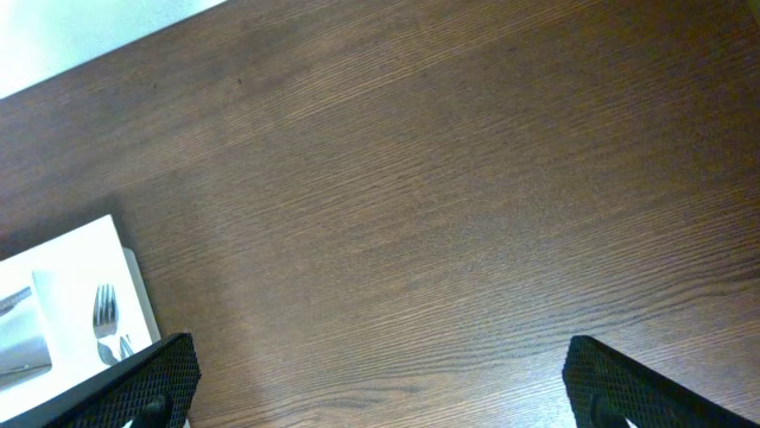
Question: Along the gripper's forward direction, how far do the fingertips have left to the fork at (107,308) (millimeters)?
Answer: Around 217 millimeters

Question: Align with the fork at (107,308): left or right?
Answer: Left

